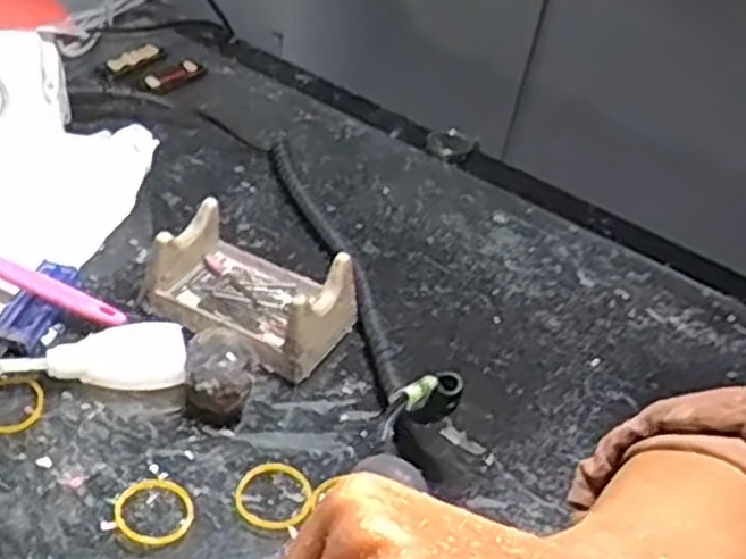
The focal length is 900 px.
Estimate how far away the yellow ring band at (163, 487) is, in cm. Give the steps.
Edges: (112, 513), (195, 513)
Actual size ≈ 3.5 cm
Size in pixels = 195 − 112 = 83 px
Distance = focal length × actual size / size in pixels = 900 × 3.5 / 83 = 38.0 cm
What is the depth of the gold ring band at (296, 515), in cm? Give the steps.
Edges: (232, 497), (315, 497)
Actual size ≈ 3.5 cm
Size in pixels = 315 − 232 = 83 px
Distance = focal length × actual size / size in pixels = 900 × 3.5 / 83 = 38.0 cm
